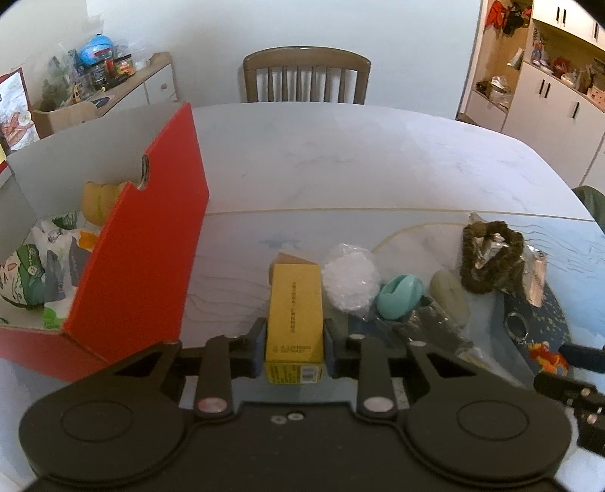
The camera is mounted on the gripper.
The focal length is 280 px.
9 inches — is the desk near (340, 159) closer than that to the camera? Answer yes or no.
no

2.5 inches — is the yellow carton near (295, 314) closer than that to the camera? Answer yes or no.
no

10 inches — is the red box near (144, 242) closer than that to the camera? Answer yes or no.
yes

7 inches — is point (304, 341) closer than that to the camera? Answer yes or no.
yes

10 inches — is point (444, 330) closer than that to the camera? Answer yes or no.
yes

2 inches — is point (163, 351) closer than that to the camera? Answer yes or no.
no

